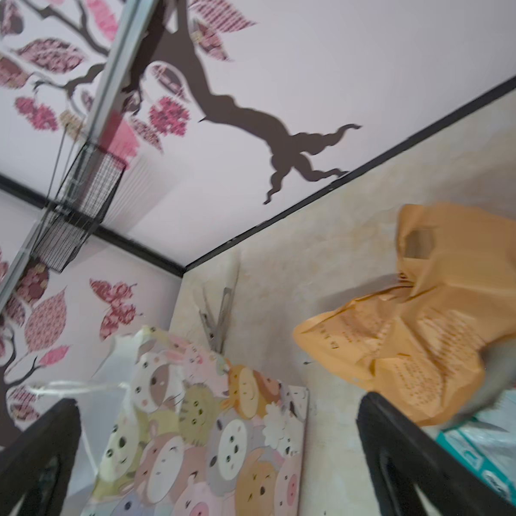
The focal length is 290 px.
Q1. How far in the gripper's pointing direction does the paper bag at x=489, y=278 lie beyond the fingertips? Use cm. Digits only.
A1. 14.9

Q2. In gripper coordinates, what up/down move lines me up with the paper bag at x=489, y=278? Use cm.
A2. down by 5.0

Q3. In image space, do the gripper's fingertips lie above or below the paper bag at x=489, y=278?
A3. below

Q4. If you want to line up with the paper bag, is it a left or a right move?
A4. right

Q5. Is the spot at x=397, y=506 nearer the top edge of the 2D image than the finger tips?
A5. no

